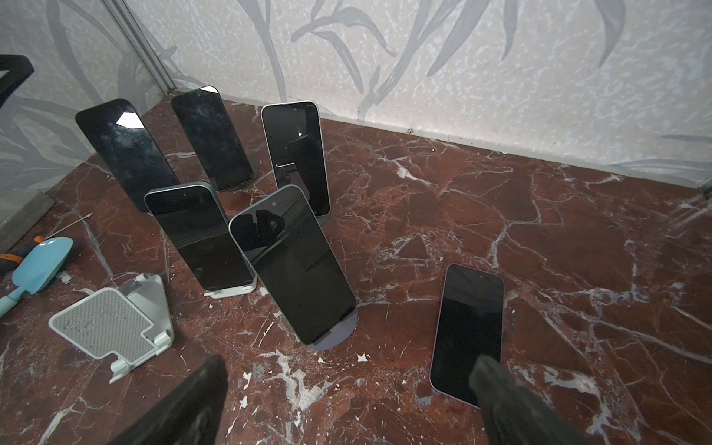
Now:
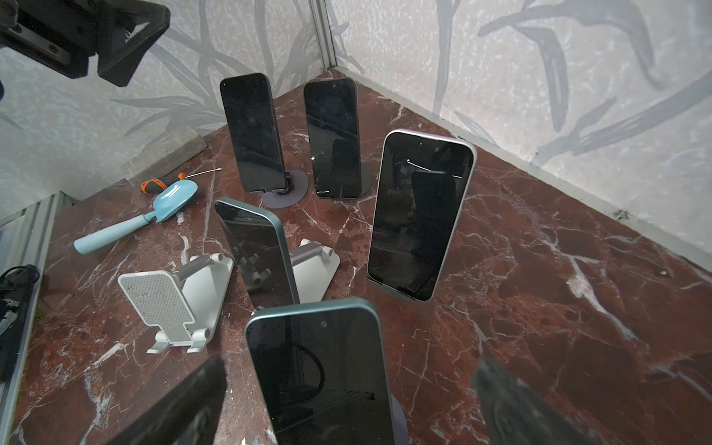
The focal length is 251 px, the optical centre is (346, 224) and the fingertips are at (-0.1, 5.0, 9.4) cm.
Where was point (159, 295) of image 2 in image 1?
[105, 316]
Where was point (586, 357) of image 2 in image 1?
[415, 203]
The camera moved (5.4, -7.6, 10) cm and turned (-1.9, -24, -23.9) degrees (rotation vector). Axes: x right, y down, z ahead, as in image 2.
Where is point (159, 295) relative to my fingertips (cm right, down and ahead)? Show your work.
In image 1: (105, 316)
Lens distortion: small
Without the rotation = (105, 316) rotated by (1.9, 24, 23.9) degrees = (245, 225)
Shift in x = 245 − 159 = 86 px
Pixels from centre = 245 − 346 = -101 px
Depth = (focal length × move right − pixels from centre × move ahead) / shift = (251 × 5.4 − (-101) × 10) / 86 = (1355.4 − (-1010)) / 86 = 2365.4 / 86 = 27.5 cm
Right of the camera ≈ -20.5 cm
Down from the camera ≈ 7.3 cm
From the fingertips = (right, down, depth) − fingertips = (-20.5, 7.3, 27.5) − (-0.1, 5.0, 9.4) = (-20.4, 2.3, 18.1) cm
Between the fingers? no
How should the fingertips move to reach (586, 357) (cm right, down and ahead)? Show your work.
In image 1: (415, 203)
Lens distortion: small, but non-square pixels can throw off triangulation
Estimated depth ≈ 23.0 cm
Right of the camera ≈ 22.0 cm
Down from the camera ≈ 11.4 cm
From the fingertips = (right, down, depth) − fingertips = (22.0, 11.4, 23.0) − (-0.1, 5.0, 9.4) = (22.1, 6.4, 13.6) cm
Between the fingers? no
